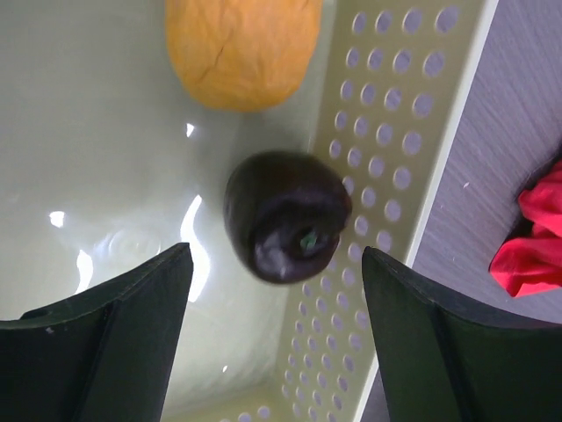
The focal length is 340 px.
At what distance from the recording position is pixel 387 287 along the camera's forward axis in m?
0.113

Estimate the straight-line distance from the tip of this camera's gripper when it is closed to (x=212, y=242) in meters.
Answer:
0.059

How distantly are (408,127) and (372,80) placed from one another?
0.031m

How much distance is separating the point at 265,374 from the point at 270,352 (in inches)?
0.82

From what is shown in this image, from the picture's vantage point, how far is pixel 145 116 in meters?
0.153

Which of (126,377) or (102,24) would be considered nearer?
(126,377)

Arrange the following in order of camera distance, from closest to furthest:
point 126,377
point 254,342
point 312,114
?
point 126,377, point 312,114, point 254,342

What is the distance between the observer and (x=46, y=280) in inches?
6.44

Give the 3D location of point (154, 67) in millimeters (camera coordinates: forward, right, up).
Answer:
(146, -54, 62)

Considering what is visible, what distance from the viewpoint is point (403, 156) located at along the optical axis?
0.143 meters

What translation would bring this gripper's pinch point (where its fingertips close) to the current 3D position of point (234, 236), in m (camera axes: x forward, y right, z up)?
(0.004, -0.019, 0.006)

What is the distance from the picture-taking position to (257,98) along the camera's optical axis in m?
0.127

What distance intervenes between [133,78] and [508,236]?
14.30 inches

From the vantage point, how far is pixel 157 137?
0.522 ft

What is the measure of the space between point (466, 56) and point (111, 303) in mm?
133

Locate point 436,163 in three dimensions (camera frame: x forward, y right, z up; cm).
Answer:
(13.0, 5.9, 1.9)

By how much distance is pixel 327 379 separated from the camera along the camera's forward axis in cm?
20.1

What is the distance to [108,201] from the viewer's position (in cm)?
16.1

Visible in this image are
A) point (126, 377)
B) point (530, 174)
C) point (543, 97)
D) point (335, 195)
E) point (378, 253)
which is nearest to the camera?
point (126, 377)

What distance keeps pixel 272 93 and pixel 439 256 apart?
0.802 feet

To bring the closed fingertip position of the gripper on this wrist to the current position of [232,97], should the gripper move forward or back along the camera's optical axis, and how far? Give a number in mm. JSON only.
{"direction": "back", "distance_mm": 23}

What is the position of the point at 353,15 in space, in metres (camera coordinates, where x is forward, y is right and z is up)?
(0.161, 0.034, 0.093)

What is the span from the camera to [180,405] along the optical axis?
0.236m

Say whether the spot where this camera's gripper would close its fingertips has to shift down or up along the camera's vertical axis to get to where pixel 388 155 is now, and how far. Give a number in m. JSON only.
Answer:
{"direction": "up", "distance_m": 0.042}

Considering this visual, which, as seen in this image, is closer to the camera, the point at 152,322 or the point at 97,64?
the point at 152,322

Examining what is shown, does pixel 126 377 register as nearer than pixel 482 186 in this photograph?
Yes

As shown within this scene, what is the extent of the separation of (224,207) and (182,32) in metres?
0.082
